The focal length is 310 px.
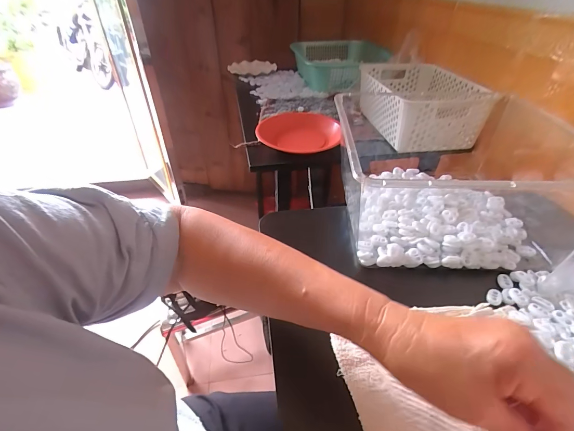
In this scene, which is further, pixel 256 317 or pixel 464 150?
pixel 256 317

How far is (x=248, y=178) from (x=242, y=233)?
5.212 feet

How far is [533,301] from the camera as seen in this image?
1.155 feet

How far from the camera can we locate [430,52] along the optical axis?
0.876m

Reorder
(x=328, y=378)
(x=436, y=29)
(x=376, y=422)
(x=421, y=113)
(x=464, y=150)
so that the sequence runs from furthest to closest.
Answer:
(x=436, y=29) > (x=464, y=150) > (x=421, y=113) > (x=328, y=378) > (x=376, y=422)

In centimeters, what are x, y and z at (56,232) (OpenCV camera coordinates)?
(-15.4, 1.2, 20.8)

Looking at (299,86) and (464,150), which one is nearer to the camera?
(464,150)

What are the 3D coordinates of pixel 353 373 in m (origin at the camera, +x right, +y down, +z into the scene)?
(0.063, 0.149, 0.292)

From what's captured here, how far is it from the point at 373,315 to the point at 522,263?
0.302 m

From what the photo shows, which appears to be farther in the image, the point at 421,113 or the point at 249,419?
the point at 421,113

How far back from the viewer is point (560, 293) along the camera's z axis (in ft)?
1.169

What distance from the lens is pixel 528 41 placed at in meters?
0.554

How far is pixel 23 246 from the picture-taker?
185 millimetres

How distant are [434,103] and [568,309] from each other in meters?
0.395

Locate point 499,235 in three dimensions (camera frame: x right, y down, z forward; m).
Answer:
(0.291, 0.027, 0.425)

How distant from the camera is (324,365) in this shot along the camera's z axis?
0.333 m

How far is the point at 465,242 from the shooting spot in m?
0.400

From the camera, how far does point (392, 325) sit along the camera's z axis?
0.707ft

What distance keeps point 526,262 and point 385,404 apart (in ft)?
0.940

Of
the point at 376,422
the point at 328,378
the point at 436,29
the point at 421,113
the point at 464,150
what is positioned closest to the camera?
the point at 376,422

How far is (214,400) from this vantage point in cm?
44.6

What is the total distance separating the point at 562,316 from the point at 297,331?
0.933ft

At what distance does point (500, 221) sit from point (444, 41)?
0.642 meters
